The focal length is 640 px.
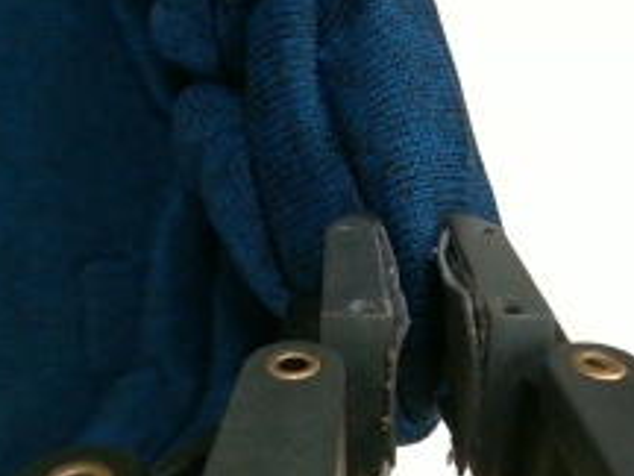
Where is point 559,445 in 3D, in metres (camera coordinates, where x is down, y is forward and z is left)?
(0.022, 0.066, -0.026)

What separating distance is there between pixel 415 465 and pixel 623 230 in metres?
0.181

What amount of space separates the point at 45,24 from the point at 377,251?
0.546ft

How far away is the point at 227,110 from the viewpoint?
0.409 ft

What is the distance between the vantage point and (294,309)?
0.090m

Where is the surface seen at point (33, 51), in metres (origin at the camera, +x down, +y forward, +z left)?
(-0.059, 0.204, 0.089)

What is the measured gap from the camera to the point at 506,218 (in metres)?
0.292

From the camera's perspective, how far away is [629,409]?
6.2cm

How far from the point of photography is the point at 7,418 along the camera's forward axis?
17.7 cm

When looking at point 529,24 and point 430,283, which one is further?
point 529,24

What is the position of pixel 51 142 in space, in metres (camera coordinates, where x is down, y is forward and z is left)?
(-0.029, 0.200, 0.081)

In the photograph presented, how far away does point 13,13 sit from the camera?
204 millimetres

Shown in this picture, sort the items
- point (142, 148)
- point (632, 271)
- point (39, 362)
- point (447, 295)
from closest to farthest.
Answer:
1. point (447, 295)
2. point (39, 362)
3. point (142, 148)
4. point (632, 271)

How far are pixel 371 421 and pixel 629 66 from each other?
37.1 centimetres

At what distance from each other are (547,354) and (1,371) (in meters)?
0.155

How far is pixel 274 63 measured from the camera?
10.7 cm

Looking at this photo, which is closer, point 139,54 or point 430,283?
point 430,283

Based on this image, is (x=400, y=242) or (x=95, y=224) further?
(x=95, y=224)

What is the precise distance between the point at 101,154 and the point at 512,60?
0.219m

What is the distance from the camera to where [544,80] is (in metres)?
0.334

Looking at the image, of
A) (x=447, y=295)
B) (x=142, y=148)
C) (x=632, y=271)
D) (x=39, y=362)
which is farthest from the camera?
(x=632, y=271)

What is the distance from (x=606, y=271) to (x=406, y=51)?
0.828 ft

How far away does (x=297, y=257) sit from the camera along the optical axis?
110 millimetres
